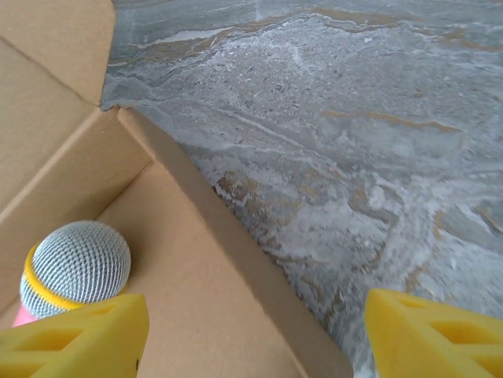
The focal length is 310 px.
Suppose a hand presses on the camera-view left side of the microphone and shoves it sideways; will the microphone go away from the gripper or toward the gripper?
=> toward the gripper
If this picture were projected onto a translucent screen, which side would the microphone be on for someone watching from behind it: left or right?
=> right
